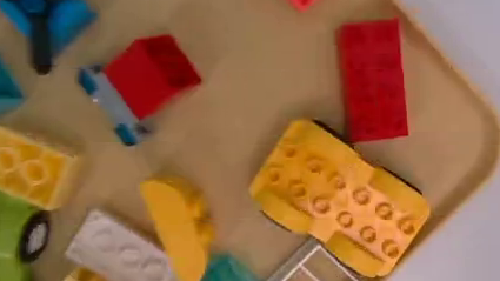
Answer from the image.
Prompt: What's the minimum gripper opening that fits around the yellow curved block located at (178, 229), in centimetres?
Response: 3.0 centimetres

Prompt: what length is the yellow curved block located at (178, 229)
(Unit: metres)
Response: 0.057 metres

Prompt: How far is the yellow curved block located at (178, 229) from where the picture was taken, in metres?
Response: 0.245 metres

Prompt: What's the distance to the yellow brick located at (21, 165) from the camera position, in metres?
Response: 0.241 metres

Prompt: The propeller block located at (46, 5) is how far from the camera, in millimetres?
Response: 228 millimetres

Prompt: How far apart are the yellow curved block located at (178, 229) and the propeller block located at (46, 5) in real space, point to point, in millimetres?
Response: 131 millimetres

